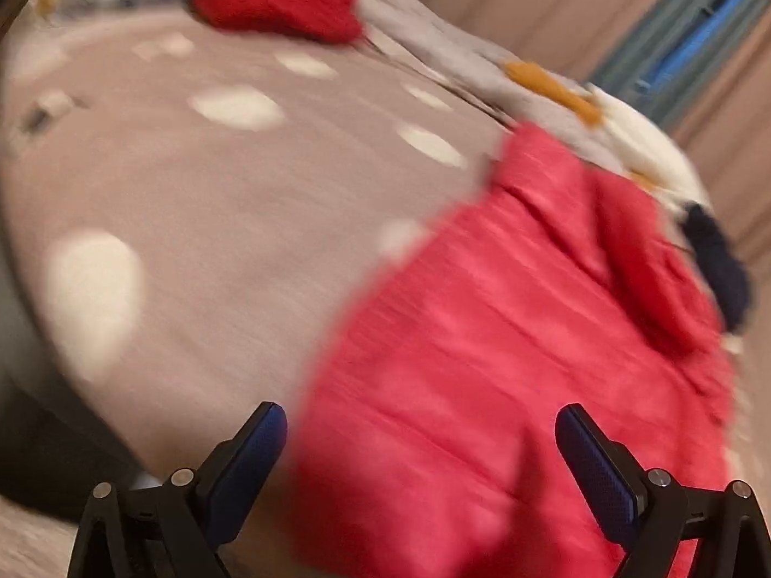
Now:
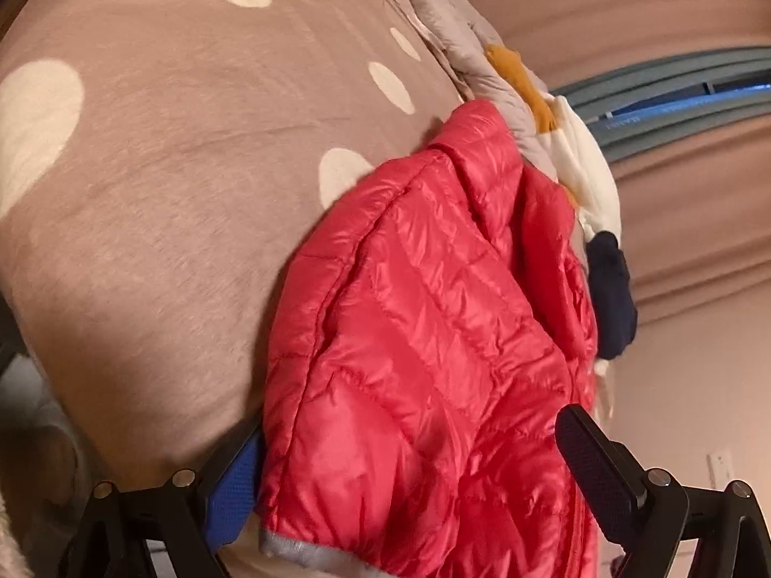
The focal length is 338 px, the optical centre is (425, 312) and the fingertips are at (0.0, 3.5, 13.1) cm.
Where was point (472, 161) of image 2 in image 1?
[537, 191]
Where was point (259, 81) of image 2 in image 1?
[301, 192]
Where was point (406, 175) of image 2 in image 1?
[473, 226]
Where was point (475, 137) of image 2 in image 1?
[533, 167]
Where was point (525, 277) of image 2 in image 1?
[626, 288]
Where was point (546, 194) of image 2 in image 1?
[619, 194]
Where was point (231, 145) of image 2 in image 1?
[293, 260]
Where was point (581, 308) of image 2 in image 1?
[691, 296]
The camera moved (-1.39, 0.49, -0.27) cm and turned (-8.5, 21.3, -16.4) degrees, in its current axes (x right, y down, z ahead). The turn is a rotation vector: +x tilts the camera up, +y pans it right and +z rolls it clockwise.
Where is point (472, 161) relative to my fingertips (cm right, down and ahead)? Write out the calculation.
In image 1: (537, 191)
Lens distortion: too large to triangulate
Depth by eye ≈ 25.3 cm
Right of the camera ≈ 3.8 cm
Down from the camera ≈ -12.2 cm
Offset = (right, down, depth) - fingertips = (3.8, -12.2, 25.3) - (0.0, 3.5, 13.1) = (3.8, -15.7, 12.2) cm
Is that point where the fingertips would close? no
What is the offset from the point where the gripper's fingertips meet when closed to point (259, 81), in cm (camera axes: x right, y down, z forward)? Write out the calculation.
In image 1: (301, 192)
Lens distortion: too large to triangulate
Depth by eye ≈ 13.0 cm
Right of the camera ≈ -8.6 cm
Down from the camera ≈ -12.1 cm
Offset = (right, down, depth) - fingertips = (-8.6, -12.1, 13.0) - (0.0, 3.5, 13.1) = (-8.6, -15.6, -0.1) cm
Is that point where the fingertips would close? no
